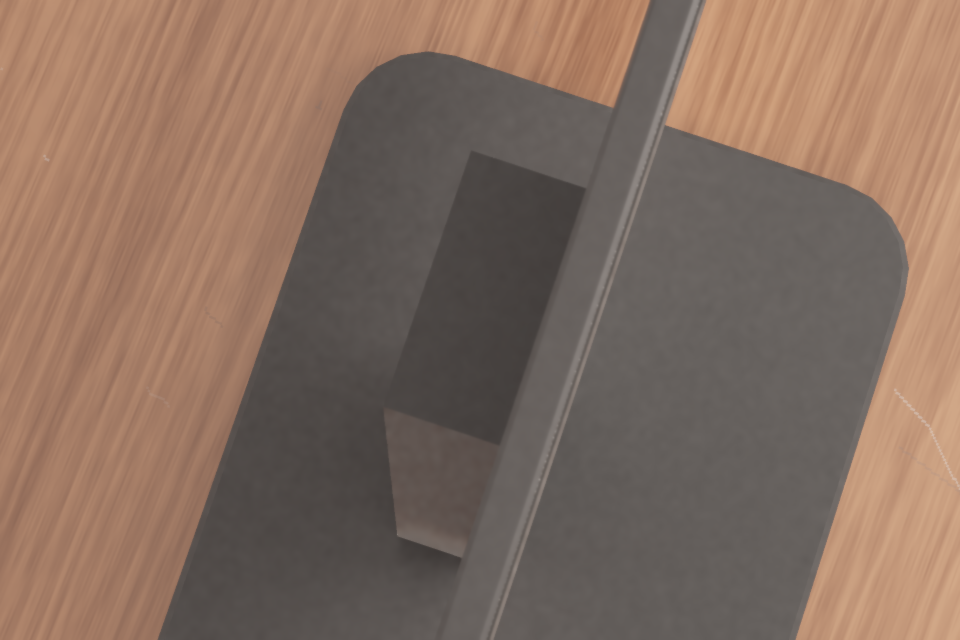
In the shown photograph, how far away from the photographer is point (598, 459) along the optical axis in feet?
2.980

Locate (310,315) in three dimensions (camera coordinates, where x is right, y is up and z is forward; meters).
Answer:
(-0.048, 0.001, 0.914)

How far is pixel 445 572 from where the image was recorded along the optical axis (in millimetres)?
902

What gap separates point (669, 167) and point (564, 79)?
0.138ft

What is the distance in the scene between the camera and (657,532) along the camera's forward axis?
905mm

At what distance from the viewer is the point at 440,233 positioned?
91.8 centimetres

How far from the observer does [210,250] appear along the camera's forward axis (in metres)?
0.926

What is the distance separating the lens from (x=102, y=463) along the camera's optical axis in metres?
0.916

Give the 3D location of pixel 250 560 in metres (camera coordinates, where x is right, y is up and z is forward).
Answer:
(-0.065, -0.068, 0.902)

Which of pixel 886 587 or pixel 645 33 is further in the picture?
pixel 886 587

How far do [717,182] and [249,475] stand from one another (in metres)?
0.158

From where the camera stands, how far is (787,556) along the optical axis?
905 millimetres

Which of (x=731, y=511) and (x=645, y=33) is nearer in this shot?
(x=645, y=33)

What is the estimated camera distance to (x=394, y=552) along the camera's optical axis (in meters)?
0.903

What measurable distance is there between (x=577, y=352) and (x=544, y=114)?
39.7 centimetres

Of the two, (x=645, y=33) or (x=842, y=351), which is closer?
(x=645, y=33)

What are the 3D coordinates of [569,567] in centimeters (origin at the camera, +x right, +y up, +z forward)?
(2.5, -7.0, 90.3)

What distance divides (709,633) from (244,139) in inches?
7.71

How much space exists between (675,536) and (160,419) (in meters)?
0.151

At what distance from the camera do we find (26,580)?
2.987 ft

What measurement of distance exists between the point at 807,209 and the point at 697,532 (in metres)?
0.099
